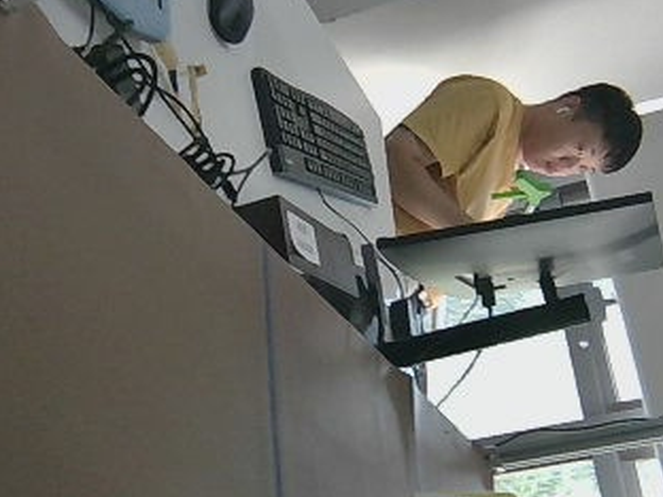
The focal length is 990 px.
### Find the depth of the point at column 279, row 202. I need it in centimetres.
111.1

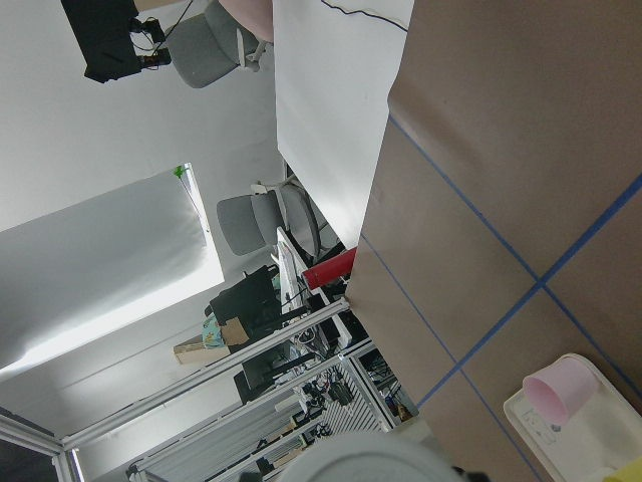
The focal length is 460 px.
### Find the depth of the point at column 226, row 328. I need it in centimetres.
223.4

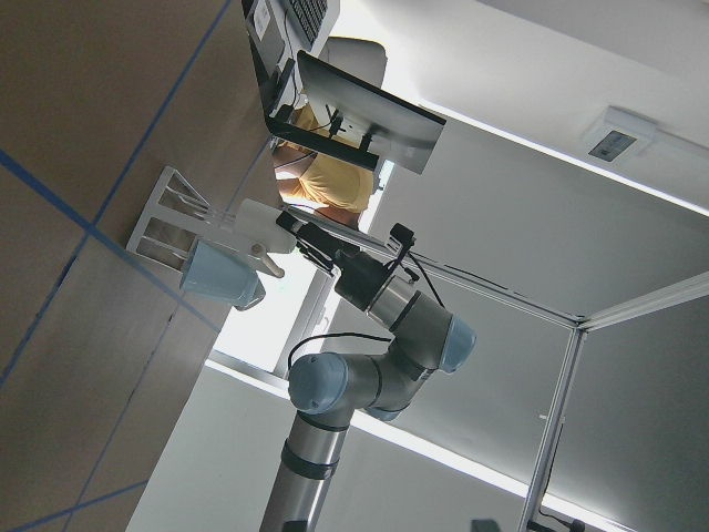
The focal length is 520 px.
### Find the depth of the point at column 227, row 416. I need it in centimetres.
242.3

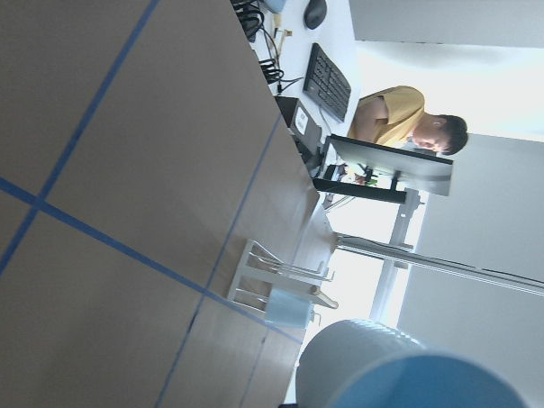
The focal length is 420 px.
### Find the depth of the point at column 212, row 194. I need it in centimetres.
71.3

